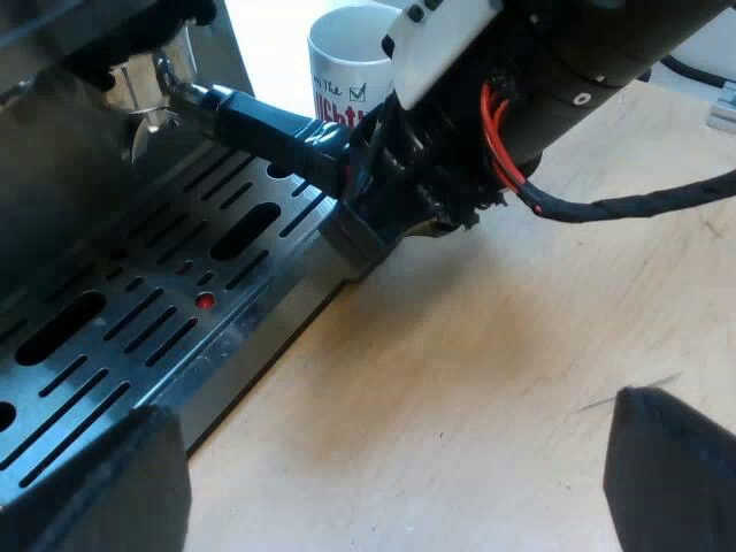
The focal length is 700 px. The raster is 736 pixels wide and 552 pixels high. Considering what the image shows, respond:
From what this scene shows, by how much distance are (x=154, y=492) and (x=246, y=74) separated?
0.423m

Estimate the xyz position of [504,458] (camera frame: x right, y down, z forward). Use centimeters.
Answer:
(7.0, 9.1, 38.5)

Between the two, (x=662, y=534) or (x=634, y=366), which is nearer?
(x=662, y=534)

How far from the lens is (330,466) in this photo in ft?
1.259

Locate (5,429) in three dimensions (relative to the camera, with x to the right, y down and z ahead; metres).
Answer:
(-0.179, 0.065, 0.338)

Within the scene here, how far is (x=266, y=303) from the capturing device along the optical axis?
39.1 centimetres

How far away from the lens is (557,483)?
0.375 m

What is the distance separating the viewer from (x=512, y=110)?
25.0cm

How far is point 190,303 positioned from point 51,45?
0.590 feet

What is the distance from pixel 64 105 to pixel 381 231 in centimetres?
19.5

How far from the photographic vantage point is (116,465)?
93 mm

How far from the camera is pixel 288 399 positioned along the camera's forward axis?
1.351ft

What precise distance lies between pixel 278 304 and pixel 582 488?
19.2 centimetres

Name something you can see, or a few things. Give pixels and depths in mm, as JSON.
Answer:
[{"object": "drip tray", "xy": [115, 322], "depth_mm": 380}, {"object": "metal holder", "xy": [143, 86], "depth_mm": 329}, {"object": "white mug", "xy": [345, 70], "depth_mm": 475}]

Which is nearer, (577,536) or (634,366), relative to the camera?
(577,536)

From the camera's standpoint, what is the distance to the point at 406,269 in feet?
1.568

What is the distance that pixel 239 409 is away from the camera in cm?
40.8

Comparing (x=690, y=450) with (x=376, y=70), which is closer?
(x=690, y=450)
